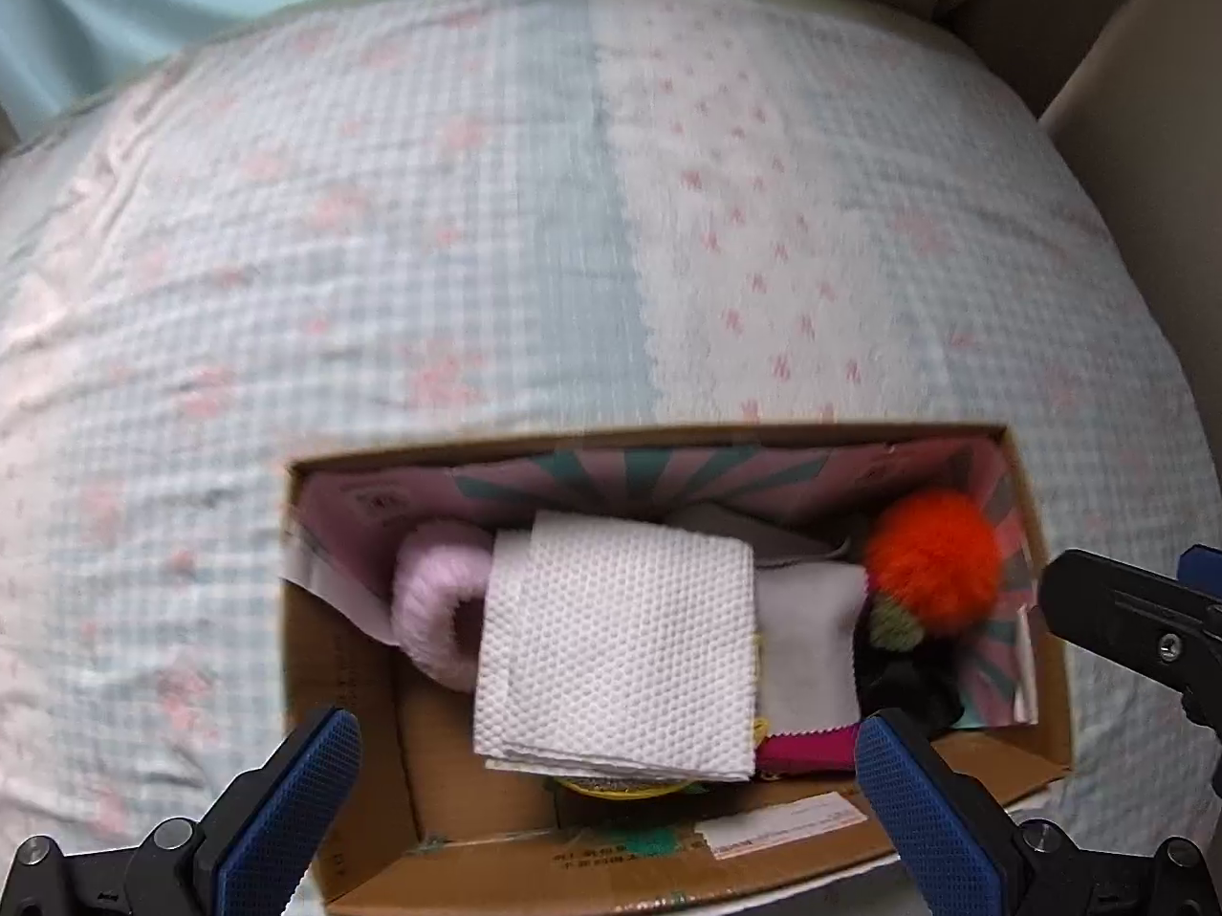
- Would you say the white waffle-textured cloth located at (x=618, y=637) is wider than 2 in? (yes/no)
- Yes
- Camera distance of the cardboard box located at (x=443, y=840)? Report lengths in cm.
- Its depth is about 25.2 cm.
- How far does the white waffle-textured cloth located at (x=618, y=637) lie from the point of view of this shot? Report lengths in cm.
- I'd say 21.9 cm.
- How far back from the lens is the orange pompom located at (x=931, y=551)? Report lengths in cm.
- It's 24.0 cm away.
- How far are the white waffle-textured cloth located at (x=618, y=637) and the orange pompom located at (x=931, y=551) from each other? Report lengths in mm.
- Around 148 mm.
